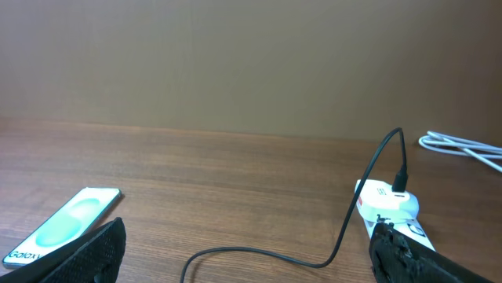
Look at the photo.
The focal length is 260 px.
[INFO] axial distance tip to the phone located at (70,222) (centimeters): 19
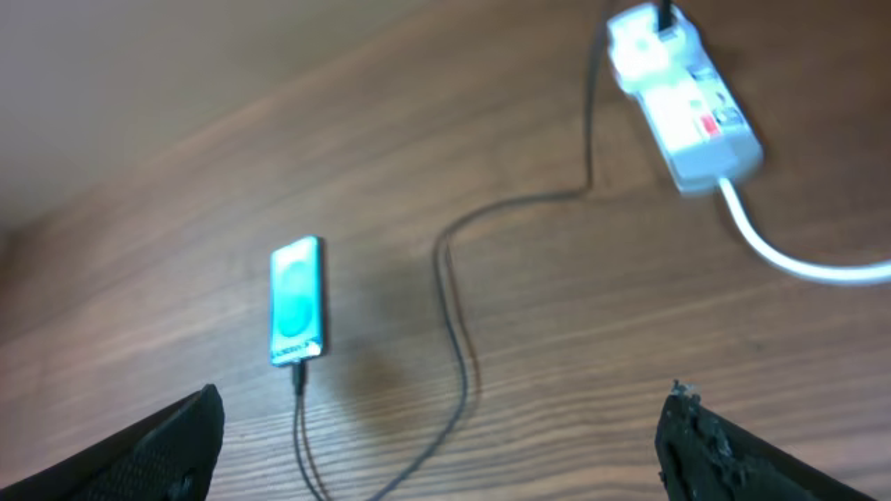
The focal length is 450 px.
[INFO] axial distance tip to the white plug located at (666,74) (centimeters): 35
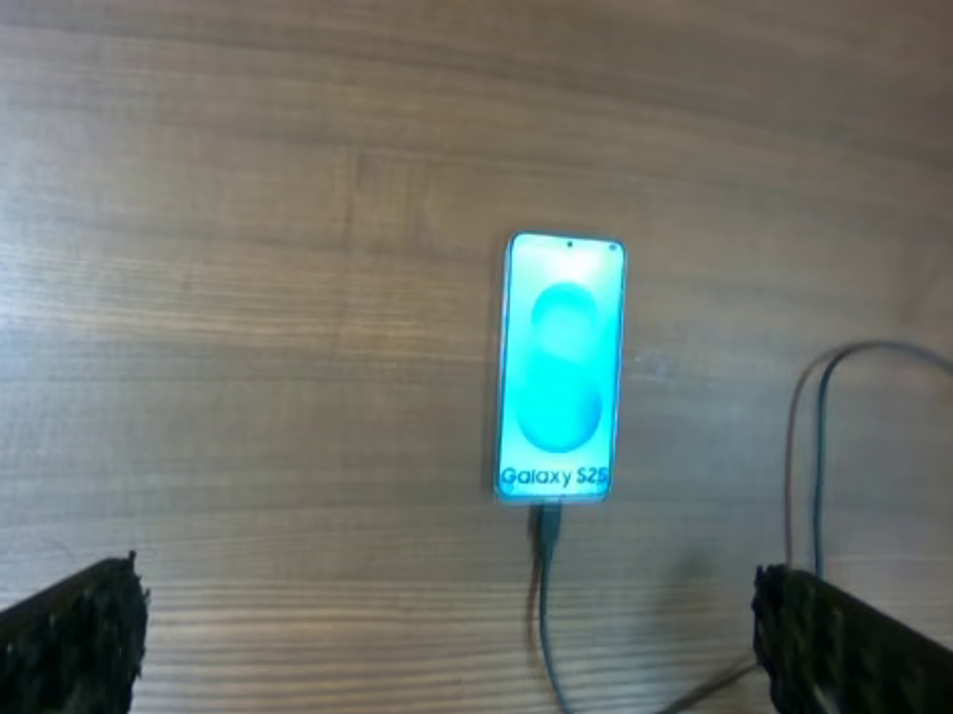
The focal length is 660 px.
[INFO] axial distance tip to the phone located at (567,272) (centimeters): 28
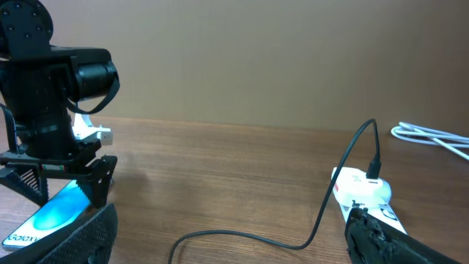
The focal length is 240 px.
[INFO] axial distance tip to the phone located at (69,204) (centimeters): 20
